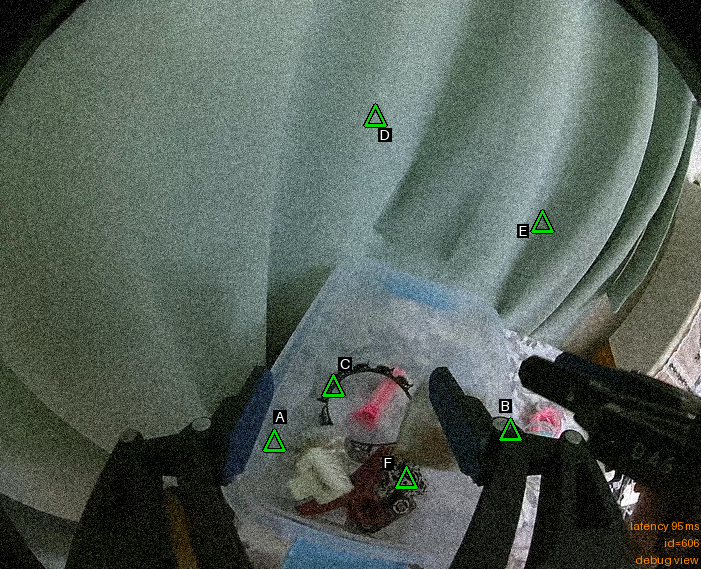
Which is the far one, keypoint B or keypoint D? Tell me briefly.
Farther: keypoint D
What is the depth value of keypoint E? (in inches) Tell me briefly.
12.1 inches or so.
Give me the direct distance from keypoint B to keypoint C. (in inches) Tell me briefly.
approx 12.4 inches
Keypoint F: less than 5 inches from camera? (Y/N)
N
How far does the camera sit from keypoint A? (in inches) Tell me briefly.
Roughly 11.5 inches.
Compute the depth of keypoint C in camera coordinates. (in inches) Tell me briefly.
14.3 inches, roughly.
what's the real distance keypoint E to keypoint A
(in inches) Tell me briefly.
That's roughly 18.5 inches.
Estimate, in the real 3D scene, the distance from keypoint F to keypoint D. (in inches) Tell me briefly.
The distance is about 15.4 inches.
